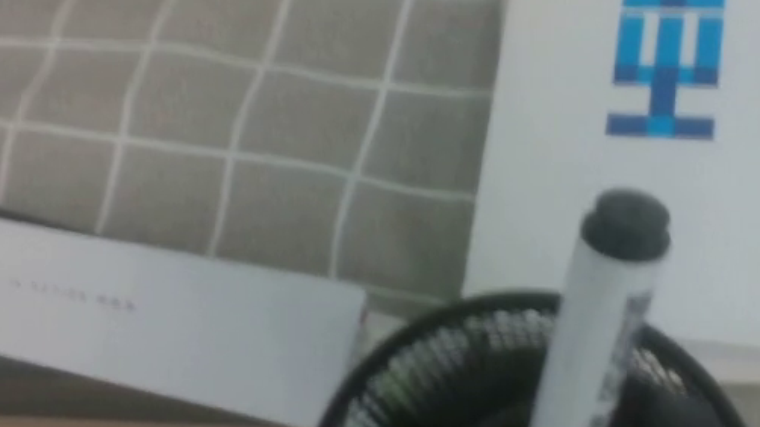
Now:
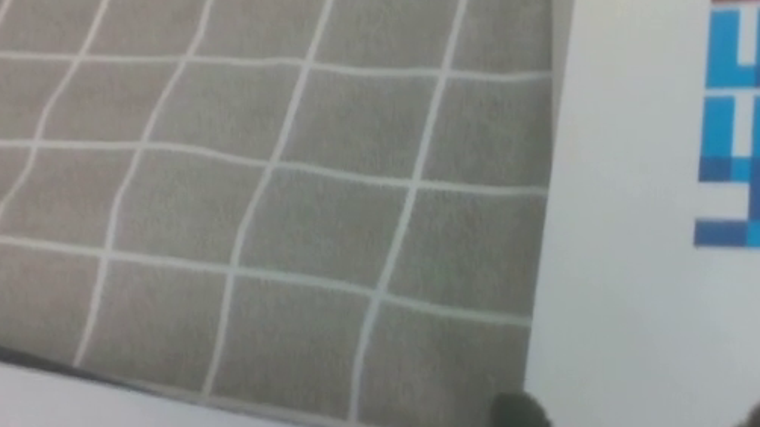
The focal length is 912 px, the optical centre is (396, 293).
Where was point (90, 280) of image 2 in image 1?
[107, 162]
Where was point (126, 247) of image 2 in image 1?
[138, 134]
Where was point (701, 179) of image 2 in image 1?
[614, 82]
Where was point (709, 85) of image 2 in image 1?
[625, 5]
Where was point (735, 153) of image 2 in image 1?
[641, 62]
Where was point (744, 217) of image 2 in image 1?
[645, 112]
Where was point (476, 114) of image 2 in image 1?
[437, 26]
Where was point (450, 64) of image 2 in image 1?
out of view
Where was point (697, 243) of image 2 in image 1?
[608, 132]
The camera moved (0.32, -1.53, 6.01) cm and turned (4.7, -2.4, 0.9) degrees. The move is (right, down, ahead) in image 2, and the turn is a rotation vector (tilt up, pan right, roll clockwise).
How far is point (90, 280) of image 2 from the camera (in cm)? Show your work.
Match in image 1: (107, 162)
Lens distortion: small
With the camera's turn undone = (107, 162) rotated by (-4.7, 2.4, -0.9) degrees = (149, 243)
Parallax in x = 149 - 90 = 59 px
Pixels from centre = 149 - 396 = -247 px
Depth = (focal length · move right - pixels from centre · move ahead) / parallax = (912 · 0.32 - (-247) · 6.01) / 59 = (291.84 - (-1484.47)) / 59 = 1776.31 / 59 = 30.1 cm
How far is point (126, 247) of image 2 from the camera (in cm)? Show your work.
Match in image 1: (138, 134)
Lens distortion: small
With the camera's turn undone = (138, 134) rotated by (-4.7, 2.4, -0.9) degrees = (179, 215)
Parallax in x = 179 - 126 = 53 px
Pixels from centre = 179 - 396 = -217 px
Depth = (focal length · move right - pixels from centre · move ahead) / parallax = (912 · 0.32 - (-217) · 6.01) / 53 = (291.84 - (-1304.17)) / 53 = 1596.01 / 53 = 30.1 cm
